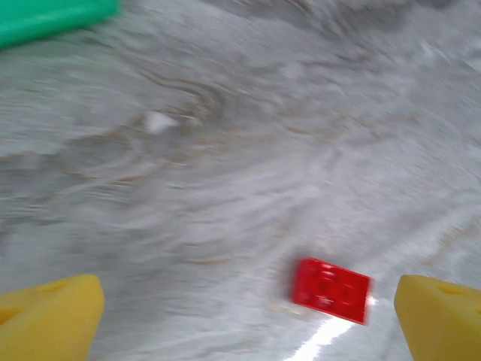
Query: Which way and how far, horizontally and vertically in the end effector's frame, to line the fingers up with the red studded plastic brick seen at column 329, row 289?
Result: Shift 5.5 cm right and 8.0 cm down.
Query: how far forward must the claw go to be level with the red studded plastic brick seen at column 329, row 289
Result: Something like 7.9 cm.
